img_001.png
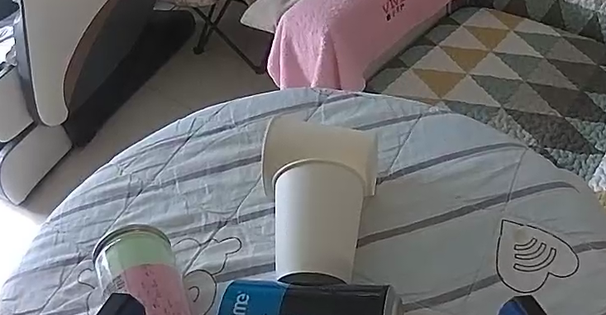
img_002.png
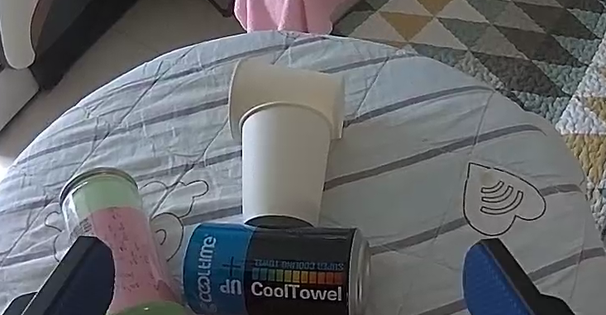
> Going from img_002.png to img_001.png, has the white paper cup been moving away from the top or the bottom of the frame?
the top
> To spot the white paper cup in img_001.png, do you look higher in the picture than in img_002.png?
no
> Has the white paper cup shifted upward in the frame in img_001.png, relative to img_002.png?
no
